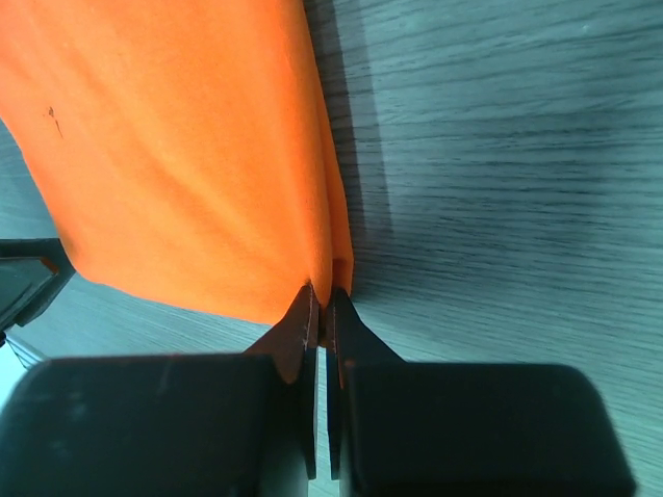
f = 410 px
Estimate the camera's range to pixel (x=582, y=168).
8.8 centimetres.
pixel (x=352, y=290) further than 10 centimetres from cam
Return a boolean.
True
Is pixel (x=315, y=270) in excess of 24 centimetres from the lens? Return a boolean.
False
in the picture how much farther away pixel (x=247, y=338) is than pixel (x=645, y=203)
12.3 centimetres.
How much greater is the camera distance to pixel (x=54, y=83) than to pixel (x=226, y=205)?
2.9 centimetres.
